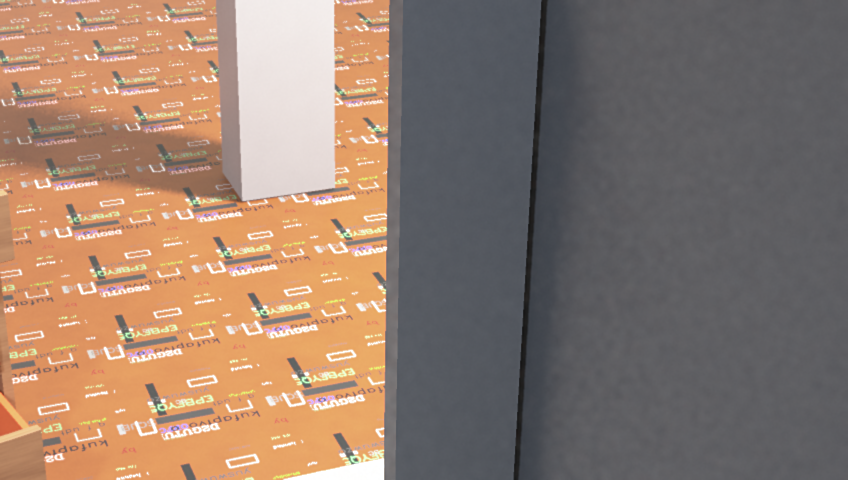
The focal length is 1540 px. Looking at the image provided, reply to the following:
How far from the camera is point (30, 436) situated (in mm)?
1770

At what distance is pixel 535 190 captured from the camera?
0.298 m

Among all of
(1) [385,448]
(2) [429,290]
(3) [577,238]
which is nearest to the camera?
(3) [577,238]

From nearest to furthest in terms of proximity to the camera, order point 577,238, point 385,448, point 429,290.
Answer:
point 577,238, point 429,290, point 385,448

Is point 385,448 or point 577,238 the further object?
point 385,448

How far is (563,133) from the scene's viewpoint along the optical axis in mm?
263

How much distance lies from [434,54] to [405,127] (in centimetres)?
1.5

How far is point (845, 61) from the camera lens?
0.121 m

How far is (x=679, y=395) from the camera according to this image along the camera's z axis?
178 millimetres

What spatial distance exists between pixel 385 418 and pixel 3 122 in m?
2.849

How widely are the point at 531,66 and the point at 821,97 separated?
158 millimetres

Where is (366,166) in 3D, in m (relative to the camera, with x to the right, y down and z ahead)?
(-0.110, -0.140, 2.928)

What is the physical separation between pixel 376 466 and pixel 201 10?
10.614 ft

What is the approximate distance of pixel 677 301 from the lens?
17.9 cm

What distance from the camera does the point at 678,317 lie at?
0.178 metres

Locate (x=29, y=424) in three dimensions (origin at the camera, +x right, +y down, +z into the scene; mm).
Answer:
(-545, 255, 2122)

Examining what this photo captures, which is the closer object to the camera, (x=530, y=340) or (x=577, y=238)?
(x=577, y=238)

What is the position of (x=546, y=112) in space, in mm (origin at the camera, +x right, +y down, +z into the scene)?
(23, -23, 283)

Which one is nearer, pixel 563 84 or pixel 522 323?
pixel 563 84

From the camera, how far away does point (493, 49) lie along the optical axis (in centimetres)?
28.1

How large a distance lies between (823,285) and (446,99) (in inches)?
6.45

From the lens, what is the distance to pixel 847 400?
12.1 cm

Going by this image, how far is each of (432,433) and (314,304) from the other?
6.998 feet
